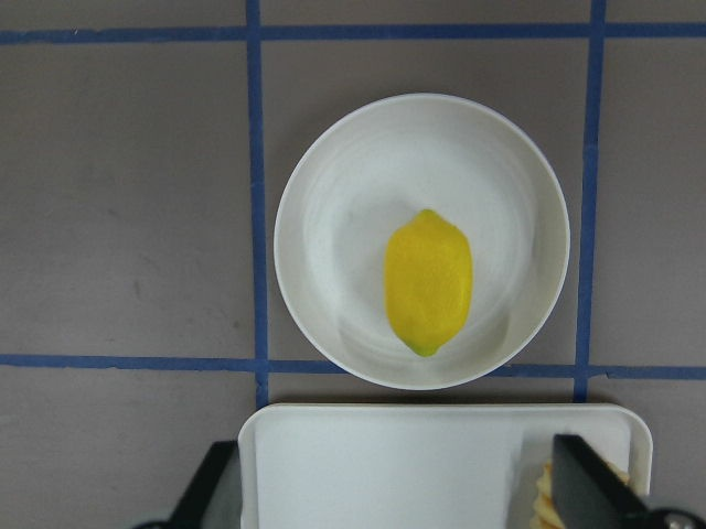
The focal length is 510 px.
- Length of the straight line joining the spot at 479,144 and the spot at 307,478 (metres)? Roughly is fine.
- About 0.28 metres.
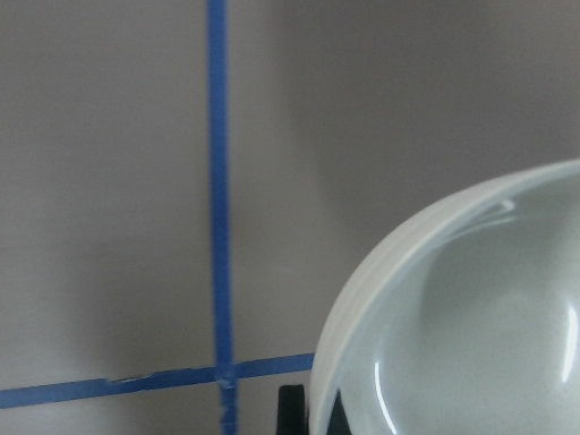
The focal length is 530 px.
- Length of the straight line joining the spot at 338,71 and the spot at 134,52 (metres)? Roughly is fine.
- About 0.11 metres.
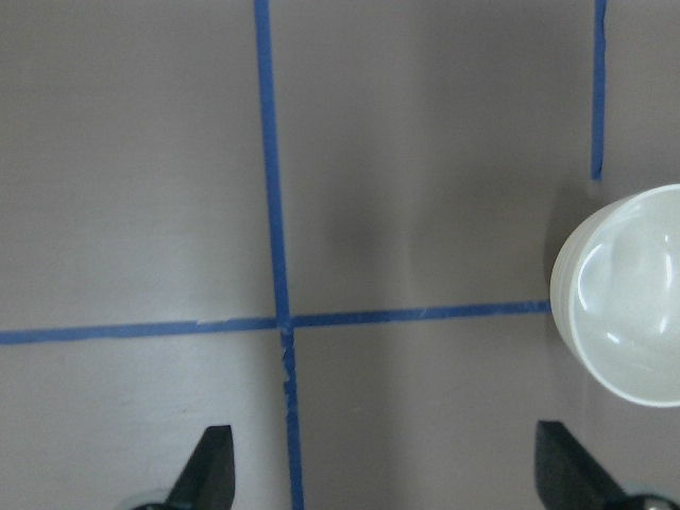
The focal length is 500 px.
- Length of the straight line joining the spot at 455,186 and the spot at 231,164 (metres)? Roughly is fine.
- About 0.17 metres.
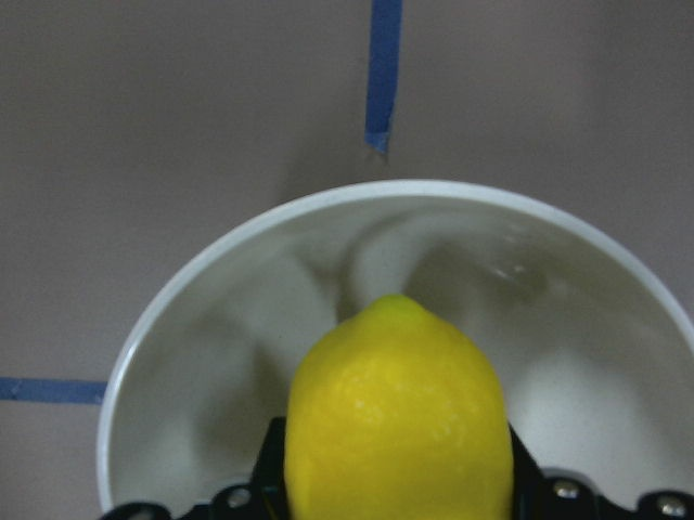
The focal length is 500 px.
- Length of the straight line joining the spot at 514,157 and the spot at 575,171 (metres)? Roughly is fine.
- About 0.02 metres.
